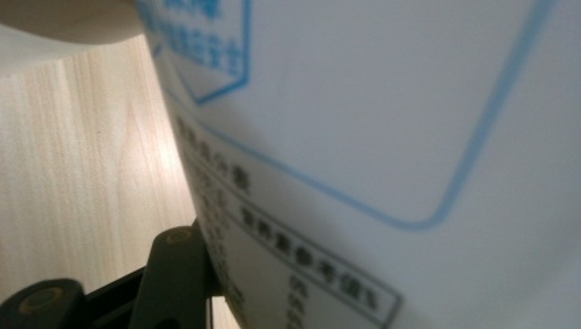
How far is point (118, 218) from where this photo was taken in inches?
5.57

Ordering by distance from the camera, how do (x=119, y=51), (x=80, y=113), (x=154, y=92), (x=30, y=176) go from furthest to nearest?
(x=154, y=92), (x=119, y=51), (x=80, y=113), (x=30, y=176)

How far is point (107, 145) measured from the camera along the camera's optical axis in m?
0.14

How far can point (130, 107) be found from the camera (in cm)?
16.1

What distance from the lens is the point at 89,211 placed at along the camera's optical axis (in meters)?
0.13

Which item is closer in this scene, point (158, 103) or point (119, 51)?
point (119, 51)

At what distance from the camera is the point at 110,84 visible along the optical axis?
0.15 m

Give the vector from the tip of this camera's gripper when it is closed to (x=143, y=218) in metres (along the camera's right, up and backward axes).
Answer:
(-0.086, -0.020, -0.044)

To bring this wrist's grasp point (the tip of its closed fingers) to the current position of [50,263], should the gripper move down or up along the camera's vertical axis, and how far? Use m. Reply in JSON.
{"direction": "down", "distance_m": 0.028}

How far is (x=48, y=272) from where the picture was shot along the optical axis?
0.11 meters

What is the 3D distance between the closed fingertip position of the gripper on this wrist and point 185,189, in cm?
11.4

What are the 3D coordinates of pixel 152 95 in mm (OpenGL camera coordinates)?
(-83, 42, -179)

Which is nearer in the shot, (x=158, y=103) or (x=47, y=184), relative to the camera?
(x=47, y=184)

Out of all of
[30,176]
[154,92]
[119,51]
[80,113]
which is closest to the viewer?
[30,176]

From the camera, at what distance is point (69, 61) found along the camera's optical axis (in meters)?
0.13

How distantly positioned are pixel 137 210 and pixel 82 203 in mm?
31

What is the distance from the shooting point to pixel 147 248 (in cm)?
15.6

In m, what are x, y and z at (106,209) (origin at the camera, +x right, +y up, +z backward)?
(-0.084, -0.020, -0.136)

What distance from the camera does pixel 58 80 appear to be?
12.3cm

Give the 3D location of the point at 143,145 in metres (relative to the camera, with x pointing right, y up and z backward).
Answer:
(-0.081, 0.011, -0.165)

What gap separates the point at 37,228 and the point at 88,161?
0.03 metres

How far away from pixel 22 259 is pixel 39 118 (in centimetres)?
5.2

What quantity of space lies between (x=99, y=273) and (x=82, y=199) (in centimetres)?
3.3

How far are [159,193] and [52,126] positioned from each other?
0.07m

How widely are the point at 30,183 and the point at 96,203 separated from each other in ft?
0.09

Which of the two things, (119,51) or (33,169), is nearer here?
(33,169)
